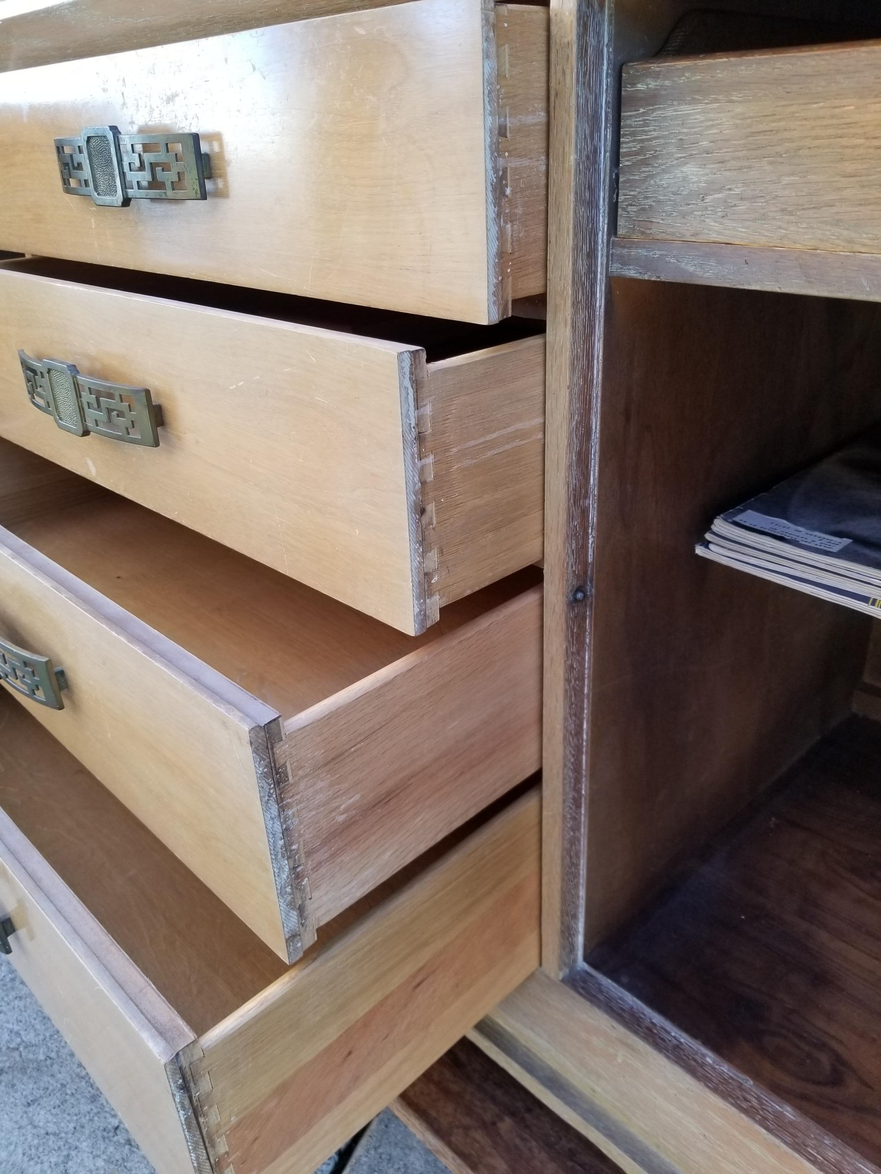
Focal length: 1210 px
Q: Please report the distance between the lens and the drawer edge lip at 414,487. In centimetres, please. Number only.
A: 75.3
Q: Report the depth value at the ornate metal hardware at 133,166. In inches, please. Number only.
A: 34.4
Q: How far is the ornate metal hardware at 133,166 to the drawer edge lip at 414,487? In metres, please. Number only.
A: 0.339
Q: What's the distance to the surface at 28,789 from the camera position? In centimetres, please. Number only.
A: 118.6
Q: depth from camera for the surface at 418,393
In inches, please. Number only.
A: 28.8
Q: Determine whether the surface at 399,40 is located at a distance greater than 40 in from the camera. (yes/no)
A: no
